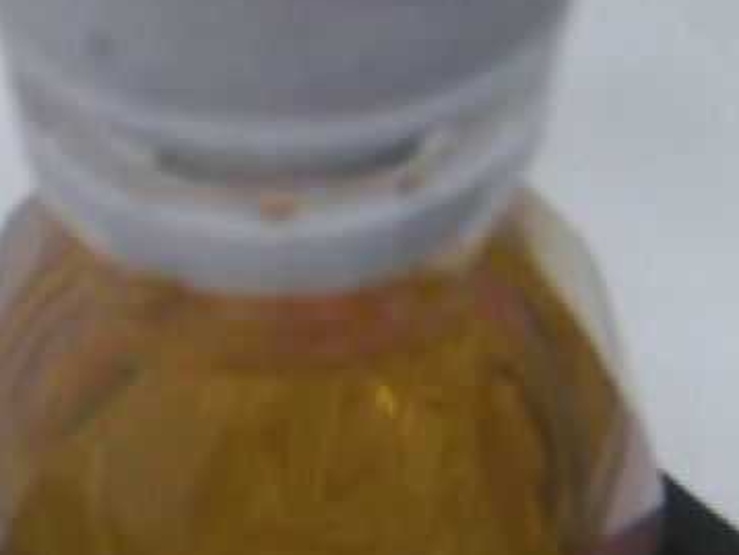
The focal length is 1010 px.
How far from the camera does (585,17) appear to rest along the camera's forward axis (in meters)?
0.325

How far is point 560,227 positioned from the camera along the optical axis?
291 mm

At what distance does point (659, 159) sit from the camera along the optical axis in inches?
11.54

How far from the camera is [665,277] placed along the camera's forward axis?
27.5 cm

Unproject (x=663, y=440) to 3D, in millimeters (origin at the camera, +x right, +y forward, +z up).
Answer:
(68, 254, -38)

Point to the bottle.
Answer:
(292, 512)

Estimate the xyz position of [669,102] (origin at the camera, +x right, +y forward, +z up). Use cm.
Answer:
(8.6, 30.2, 5.1)

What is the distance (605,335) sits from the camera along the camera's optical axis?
27.3 cm

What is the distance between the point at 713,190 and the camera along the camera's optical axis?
285 millimetres

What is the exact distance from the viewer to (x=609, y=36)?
319mm

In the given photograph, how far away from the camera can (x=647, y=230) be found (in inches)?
11.15
